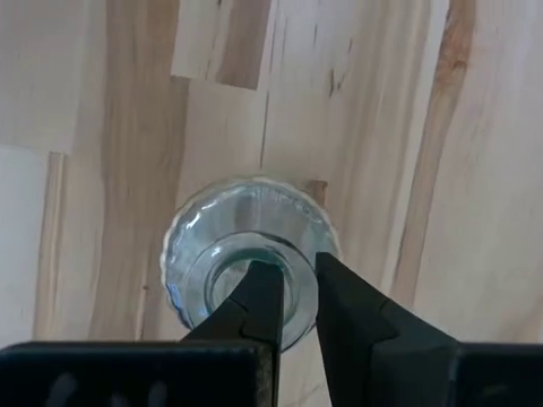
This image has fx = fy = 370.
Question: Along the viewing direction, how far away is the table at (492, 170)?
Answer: 19.3cm

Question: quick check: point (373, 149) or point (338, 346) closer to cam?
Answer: point (338, 346)

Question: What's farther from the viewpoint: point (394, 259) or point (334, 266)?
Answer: point (394, 259)

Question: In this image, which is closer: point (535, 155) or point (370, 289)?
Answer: point (370, 289)

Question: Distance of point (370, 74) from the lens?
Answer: 18.5cm

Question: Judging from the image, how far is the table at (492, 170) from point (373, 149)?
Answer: 6.4cm

